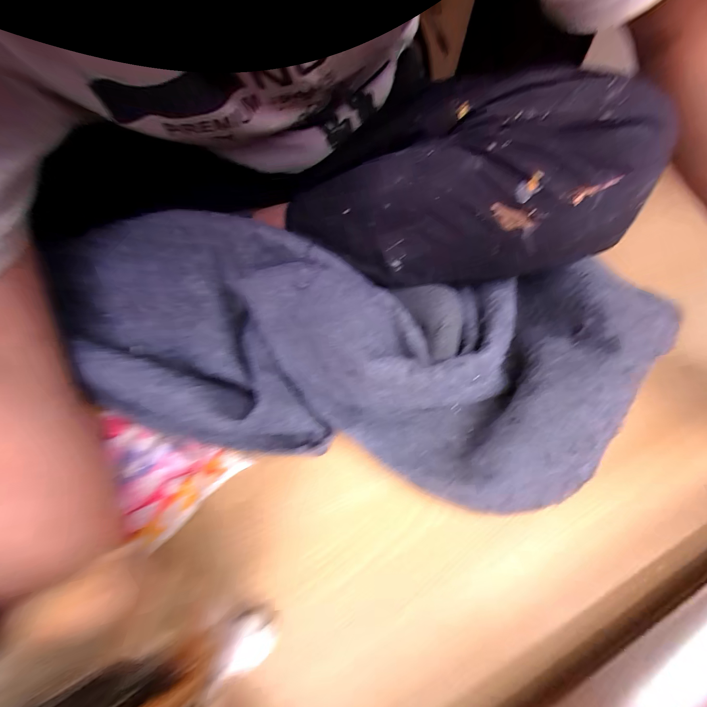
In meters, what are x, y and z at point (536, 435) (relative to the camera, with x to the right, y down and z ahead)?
(0.143, 0.064, 0.233)

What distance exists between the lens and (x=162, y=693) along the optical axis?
9.9cm

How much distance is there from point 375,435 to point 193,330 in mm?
193

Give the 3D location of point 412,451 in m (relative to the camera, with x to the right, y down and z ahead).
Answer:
(0.054, 0.088, 0.268)

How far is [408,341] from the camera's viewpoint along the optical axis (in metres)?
0.281

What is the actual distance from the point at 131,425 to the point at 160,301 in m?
0.108

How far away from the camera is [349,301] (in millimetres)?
266

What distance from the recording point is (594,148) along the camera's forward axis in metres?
0.194

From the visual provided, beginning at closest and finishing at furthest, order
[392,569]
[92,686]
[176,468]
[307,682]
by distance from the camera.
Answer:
[92,686], [307,682], [392,569], [176,468]

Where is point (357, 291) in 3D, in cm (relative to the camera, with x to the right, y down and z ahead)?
(0.3, -5.7, 27.1)

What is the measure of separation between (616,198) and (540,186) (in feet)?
0.167

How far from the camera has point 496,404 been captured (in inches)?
12.01

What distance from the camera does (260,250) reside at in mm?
298

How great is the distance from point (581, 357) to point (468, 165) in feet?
0.603

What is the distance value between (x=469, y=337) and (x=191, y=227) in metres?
0.286

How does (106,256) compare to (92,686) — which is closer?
(92,686)

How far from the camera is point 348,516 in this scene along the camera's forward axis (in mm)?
260

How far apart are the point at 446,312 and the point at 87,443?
31.8cm

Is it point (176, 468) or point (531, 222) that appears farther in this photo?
point (176, 468)

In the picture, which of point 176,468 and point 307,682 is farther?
point 176,468

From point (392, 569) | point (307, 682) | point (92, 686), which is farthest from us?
point (392, 569)

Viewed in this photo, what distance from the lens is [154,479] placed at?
262 mm

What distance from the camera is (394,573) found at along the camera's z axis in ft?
0.790
